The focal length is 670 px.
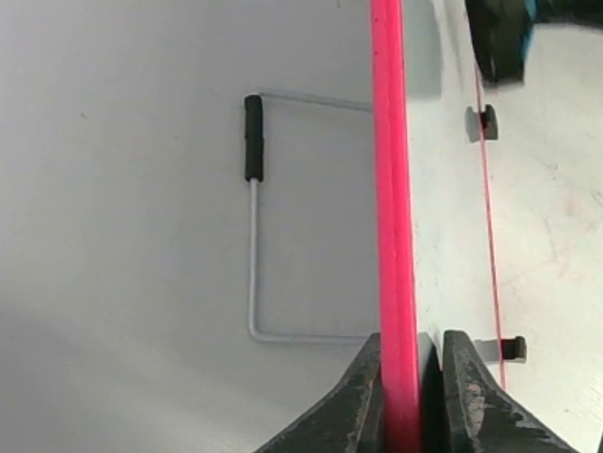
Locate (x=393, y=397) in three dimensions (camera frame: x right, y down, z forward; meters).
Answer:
(0.015, 0.027, 0.106)

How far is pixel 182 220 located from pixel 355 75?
159 millimetres

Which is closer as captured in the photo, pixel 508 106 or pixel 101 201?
pixel 101 201

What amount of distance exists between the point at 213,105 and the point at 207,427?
0.18 m

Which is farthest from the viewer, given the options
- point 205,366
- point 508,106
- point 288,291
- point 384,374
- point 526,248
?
point 508,106

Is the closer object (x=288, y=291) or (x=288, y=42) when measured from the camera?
(x=288, y=291)

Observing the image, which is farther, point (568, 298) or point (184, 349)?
point (568, 298)

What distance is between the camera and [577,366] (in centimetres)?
42.9

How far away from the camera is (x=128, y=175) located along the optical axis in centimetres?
37.8

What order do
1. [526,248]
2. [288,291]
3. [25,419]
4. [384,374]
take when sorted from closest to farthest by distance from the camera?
[384,374]
[25,419]
[288,291]
[526,248]

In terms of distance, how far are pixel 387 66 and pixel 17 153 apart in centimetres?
28.3

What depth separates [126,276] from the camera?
356 mm

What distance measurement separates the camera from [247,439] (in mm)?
343

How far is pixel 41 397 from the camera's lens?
0.32m

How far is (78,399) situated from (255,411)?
0.08 m

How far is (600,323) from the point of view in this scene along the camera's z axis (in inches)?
17.72

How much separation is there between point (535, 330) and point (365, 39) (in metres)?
0.23

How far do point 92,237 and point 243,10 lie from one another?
0.584ft

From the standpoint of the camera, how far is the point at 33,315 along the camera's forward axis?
336 millimetres

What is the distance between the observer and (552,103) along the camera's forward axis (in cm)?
51.3

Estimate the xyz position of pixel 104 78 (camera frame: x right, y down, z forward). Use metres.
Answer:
(-0.104, -0.080, 0.394)

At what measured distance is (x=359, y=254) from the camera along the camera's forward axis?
0.41m

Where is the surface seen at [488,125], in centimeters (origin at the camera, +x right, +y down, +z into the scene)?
(13.5, -7.3, 47.3)
